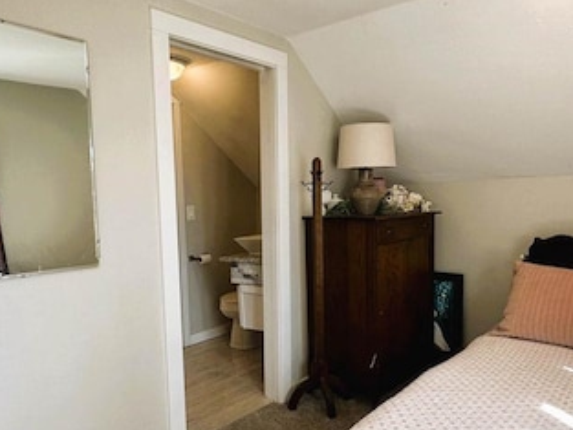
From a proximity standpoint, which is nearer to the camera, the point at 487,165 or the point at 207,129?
the point at 487,165

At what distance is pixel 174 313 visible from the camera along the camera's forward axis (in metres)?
2.19

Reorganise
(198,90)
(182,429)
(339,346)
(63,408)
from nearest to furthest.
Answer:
1. (63,408)
2. (182,429)
3. (339,346)
4. (198,90)

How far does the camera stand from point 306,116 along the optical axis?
9.57ft

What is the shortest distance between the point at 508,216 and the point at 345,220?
1107mm

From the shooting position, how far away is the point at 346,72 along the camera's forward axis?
2820 mm

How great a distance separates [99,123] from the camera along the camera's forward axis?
1.94m

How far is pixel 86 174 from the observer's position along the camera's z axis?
6.20 feet

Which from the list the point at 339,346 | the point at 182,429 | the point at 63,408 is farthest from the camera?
the point at 339,346

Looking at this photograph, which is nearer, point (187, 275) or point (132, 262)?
point (132, 262)

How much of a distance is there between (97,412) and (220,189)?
258cm

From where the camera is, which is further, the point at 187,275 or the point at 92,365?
the point at 187,275

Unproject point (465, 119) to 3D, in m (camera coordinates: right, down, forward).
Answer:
(1.05, -0.54, 2.72)

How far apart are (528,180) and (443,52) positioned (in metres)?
1.02

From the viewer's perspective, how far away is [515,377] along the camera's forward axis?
1.69 m

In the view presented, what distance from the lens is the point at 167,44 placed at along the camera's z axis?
2.16m

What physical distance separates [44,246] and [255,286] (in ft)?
6.13

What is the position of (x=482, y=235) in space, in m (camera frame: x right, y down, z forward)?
(1.30, 0.14, 3.03)

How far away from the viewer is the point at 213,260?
13.8 feet

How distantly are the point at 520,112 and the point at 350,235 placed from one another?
113 centimetres

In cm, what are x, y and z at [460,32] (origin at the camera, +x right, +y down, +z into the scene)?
(85, -88, 229)

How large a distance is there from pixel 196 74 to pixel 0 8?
6.43 ft

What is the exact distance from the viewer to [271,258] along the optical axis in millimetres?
2748
